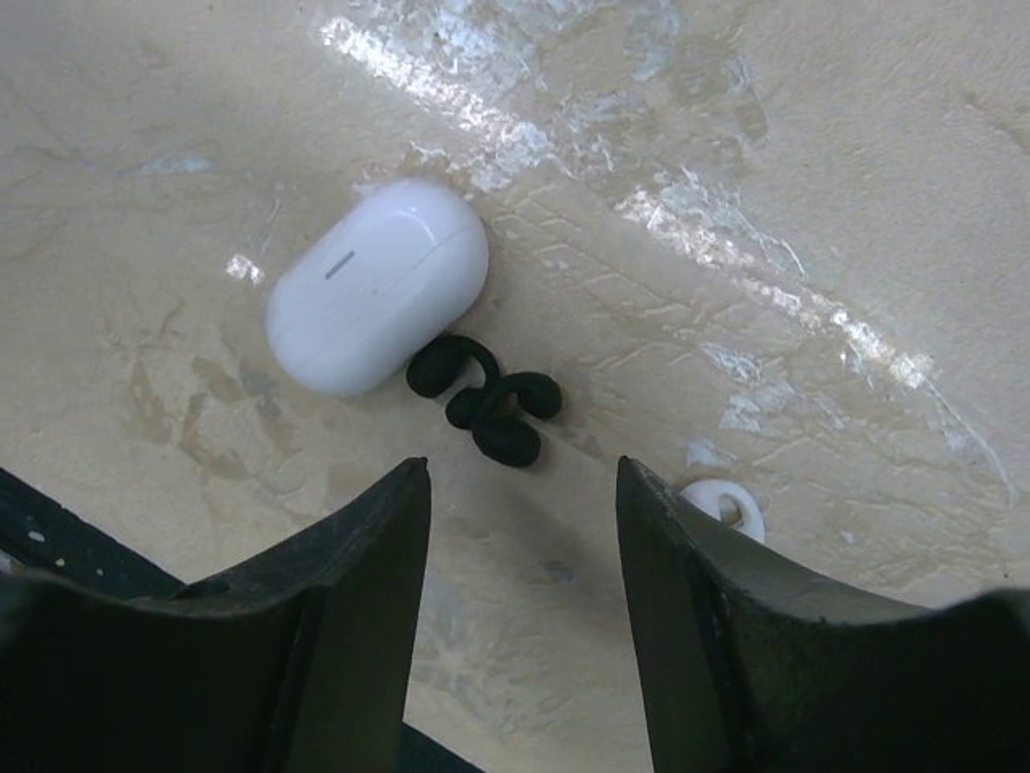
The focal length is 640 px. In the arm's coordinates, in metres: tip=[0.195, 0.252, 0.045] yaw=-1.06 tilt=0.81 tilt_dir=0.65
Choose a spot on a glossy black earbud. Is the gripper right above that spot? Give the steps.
Glossy black earbud: pixel (506, 438)
Spot straight below the gripper: (536, 454)
Error right in the picture ≈ -0.008 m
Error up in the picture ≈ 0.004 m
Picture right, in the arm's axes = (cos(yaw), sin(yaw)) = (cos(-1.06), sin(-1.06)) = (0.489, -0.872)
Picture up, in the arm's axes = (-sin(yaw), cos(yaw)) = (0.872, 0.489)
Move = error right · picture right + error up · picture up = -0.008 · (0.489, -0.872) + 0.004 · (0.872, 0.489) = (0.000, 0.009) m
New position = tip + move = (0.195, 0.252) + (0.000, 0.009) = (0.195, 0.261) m
Distance to move = √(0.000² + 0.009²) = 0.009 m
Lined up (within 0.02 m)? 0.009 < 0.02, so yes
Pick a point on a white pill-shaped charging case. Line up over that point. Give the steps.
White pill-shaped charging case: pixel (383, 282)
Spot straight below the gripper: (536, 454)
Error right in the picture ≈ -0.036 m
Error up in the picture ≈ 0.046 m
Picture right, in the arm's axes = (cos(yaw), sin(yaw)) = (cos(-1.06), sin(-1.06)) = (0.489, -0.872)
Picture up, in the arm's axes = (-sin(yaw), cos(yaw)) = (0.872, 0.489)
Move = error right · picture right + error up · picture up = -0.036 · (0.489, -0.872) + 0.046 · (0.872, 0.489) = (0.023, 0.054) m
New position = tip + move = (0.195, 0.252) + (0.023, 0.054) = (0.218, 0.306) m
Distance to move = √(0.023² + 0.054²) = 0.059 m
Already lined up (within 0.02 m)? 0.059 ≥ 0.02, so no
